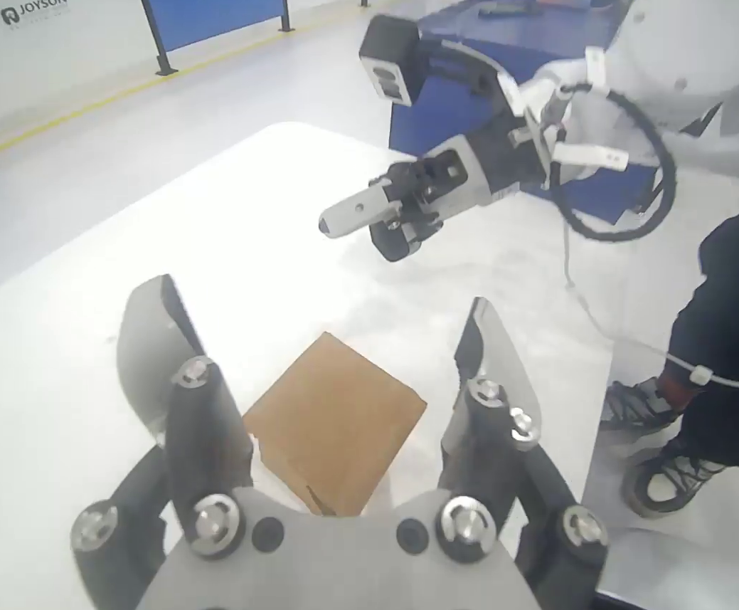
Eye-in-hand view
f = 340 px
What's the distance from my viewpoint to the spot at pixel <527, 179>?
A) 14 centimetres B) 8 centimetres C) 5 centimetres D) 24 centimetres
Answer:
D)
Tell me if the spot at pixel <702, 218> is farther away than the carton near <334, 422>.
A) No B) Yes
Answer:
B)
What's the z-distance of the spot at pixel <654, 319> from the camera?
A) 193 centimetres B) 126 centimetres
Answer:
B)
Could you check if the spot at pixel <46, 497> is closer to the camera than 40 centimetres?
A) Yes B) No
Answer:
A)
Not the pixel distance, the real one: how far is the carton near <334, 422> from the spot at pixel <702, 218>?
A) 228 centimetres B) 161 centimetres
Answer:
A)
From the camera's point of view, is the spot at pixel <269, 418> more than 31 centimetres away?
A) Yes B) No
Answer:
B)
Is the distance from the camera to the spot at pixel <20, 166> smaller than the distance from the camera to the spot at pixel <650, 371>?
A) Yes B) No
Answer:
B)
